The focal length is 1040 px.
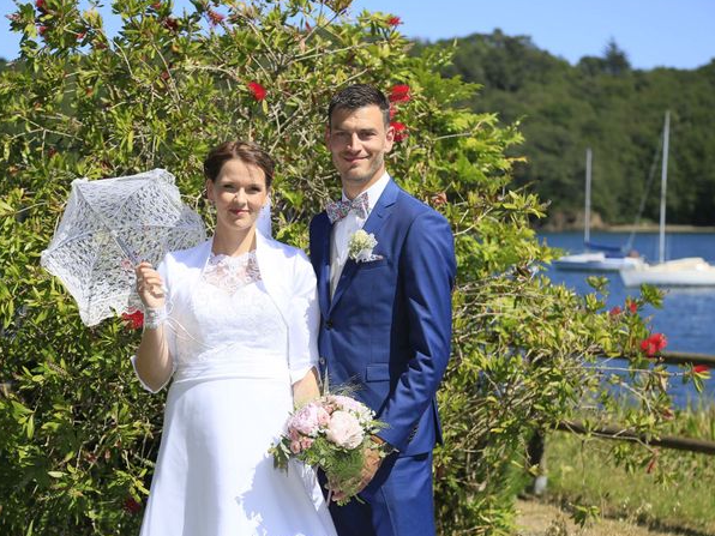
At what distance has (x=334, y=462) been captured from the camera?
11.1 ft

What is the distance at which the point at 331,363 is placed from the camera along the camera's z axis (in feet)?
12.2

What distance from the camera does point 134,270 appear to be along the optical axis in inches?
152

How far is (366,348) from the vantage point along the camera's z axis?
367 centimetres

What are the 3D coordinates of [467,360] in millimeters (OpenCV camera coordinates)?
(577, 486, 5445)

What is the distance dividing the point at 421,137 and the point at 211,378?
2596mm

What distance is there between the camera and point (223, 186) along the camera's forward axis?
372 cm

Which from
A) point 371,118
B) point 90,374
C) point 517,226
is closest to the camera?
point 371,118

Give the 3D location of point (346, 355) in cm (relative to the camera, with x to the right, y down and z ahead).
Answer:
(-4, 31, 369)

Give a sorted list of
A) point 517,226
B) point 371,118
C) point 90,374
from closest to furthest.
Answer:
1. point 371,118
2. point 90,374
3. point 517,226

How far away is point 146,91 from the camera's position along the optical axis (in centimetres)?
529

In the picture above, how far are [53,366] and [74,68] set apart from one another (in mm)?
1625

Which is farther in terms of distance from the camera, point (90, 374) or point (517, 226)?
point (517, 226)

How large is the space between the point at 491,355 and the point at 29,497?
8.31ft

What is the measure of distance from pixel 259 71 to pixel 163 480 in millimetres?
2469

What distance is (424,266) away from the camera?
3611mm

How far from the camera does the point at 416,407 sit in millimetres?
3541

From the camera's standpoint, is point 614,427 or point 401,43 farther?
point 614,427

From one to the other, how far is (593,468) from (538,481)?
0.79 metres

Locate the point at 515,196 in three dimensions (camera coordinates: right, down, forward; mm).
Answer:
(848, -387, 5571)

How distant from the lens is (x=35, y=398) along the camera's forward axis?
5407mm

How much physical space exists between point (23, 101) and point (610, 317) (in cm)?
336

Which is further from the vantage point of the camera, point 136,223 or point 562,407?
point 562,407
